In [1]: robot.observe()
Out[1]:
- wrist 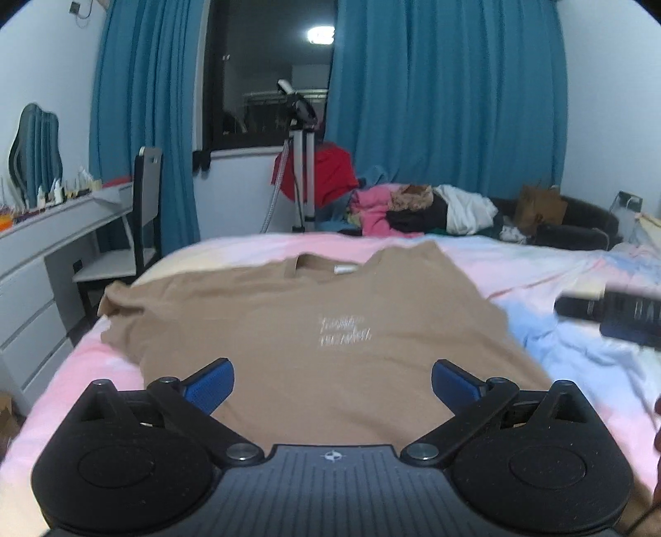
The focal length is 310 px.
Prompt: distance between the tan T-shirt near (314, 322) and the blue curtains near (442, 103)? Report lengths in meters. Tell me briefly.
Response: About 1.65 m, straight-line.

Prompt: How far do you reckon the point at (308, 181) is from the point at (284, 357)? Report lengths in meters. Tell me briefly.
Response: Somewhere around 1.13 m.

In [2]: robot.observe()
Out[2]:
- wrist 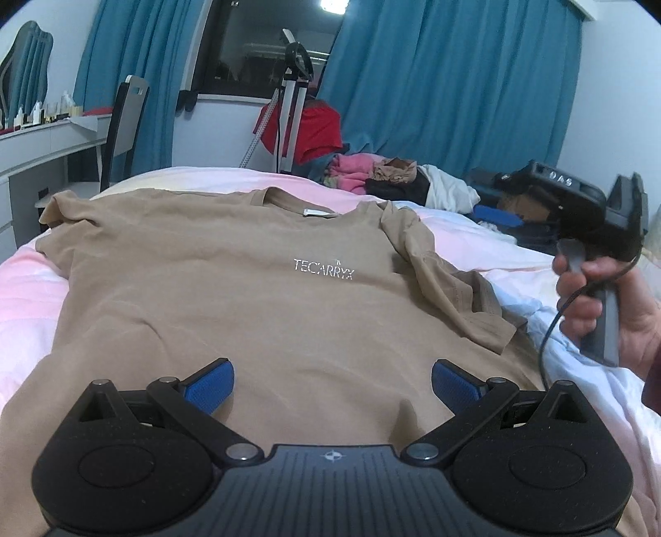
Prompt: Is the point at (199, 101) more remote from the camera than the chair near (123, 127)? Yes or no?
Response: Yes

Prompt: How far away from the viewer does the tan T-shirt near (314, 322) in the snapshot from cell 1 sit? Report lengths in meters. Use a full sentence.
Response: The camera is 0.38 m from the tan T-shirt near (314, 322) in the snapshot from cell 1.

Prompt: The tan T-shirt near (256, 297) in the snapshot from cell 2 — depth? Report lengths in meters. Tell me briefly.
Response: The depth is 0.25 m.

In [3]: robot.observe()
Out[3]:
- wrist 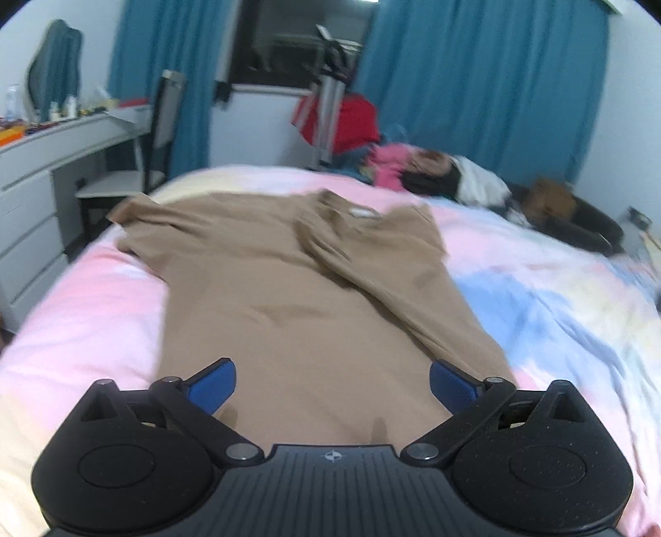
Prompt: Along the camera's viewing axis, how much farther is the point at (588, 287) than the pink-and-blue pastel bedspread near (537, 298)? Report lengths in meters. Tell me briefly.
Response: Close to 0.09 m.

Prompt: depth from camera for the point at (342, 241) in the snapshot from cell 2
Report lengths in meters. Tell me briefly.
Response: Somewhere near 0.35 m.

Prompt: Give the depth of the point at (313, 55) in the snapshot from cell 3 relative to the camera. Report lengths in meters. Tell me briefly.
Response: 1.42 m, roughly.

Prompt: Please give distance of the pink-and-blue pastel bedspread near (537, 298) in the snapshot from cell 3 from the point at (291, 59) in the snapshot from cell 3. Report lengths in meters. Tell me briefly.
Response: Roughly 1.77 m in a straight line.

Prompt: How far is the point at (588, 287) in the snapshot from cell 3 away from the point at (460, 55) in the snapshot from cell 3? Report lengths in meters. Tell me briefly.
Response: Around 1.45 m.

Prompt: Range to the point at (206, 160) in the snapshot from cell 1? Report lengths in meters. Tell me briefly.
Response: Close to 1.55 m.

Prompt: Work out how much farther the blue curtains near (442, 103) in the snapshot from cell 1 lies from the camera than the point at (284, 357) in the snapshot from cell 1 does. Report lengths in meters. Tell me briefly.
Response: Approximately 1.14 m.

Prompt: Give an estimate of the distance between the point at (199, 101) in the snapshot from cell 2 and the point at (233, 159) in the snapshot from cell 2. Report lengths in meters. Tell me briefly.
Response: 0.40 m or so.

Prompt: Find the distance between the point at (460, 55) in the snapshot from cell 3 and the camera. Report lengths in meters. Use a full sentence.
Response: The point at (460, 55) in the snapshot from cell 3 sits about 1.25 m away.

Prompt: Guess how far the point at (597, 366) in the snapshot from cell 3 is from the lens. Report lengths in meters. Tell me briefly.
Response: About 0.34 m from the camera.

